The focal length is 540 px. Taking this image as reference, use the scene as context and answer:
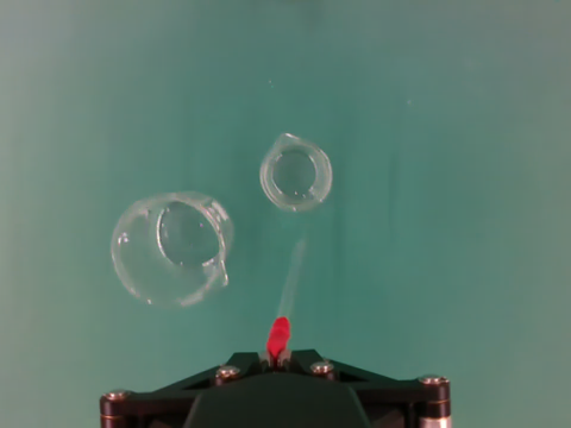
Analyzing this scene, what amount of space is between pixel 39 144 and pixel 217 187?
0.17 m

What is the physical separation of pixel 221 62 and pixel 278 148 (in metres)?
0.09

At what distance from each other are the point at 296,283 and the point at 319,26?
0.786ft

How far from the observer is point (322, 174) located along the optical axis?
1.653 feet

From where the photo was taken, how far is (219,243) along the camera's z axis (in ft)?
1.68

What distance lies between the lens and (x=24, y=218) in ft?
1.68

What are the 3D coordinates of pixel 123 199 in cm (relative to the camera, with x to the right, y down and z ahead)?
(-15.4, -1.4, 51.0)

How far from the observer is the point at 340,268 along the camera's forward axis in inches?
20.28

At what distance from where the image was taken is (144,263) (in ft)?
1.69

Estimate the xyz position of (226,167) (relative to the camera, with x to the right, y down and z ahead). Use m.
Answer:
(-0.056, -0.044, 0.506)

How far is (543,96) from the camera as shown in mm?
497

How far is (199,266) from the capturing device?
20.31 inches

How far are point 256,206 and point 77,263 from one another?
18.1 centimetres

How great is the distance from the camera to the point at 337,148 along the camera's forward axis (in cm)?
50.3

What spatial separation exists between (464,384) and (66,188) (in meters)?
0.43

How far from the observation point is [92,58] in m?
0.50

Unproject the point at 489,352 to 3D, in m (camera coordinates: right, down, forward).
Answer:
(0.198, 0.135, 0.524)

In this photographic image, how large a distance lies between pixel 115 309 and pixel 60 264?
6.9cm
